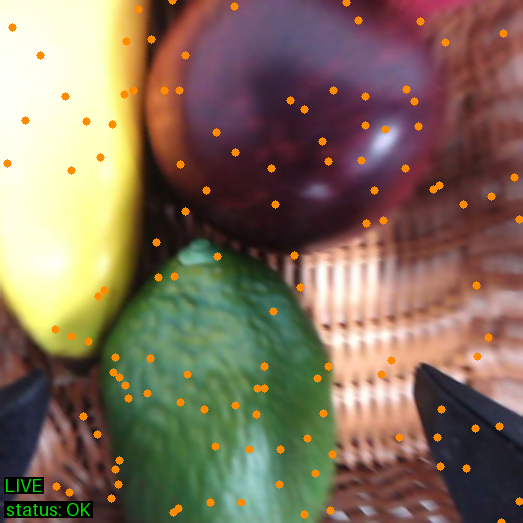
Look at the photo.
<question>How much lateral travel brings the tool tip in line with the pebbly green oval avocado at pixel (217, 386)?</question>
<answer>4 mm to the left to line up with the pebbly green oval avocado at pixel (217, 386).</answer>
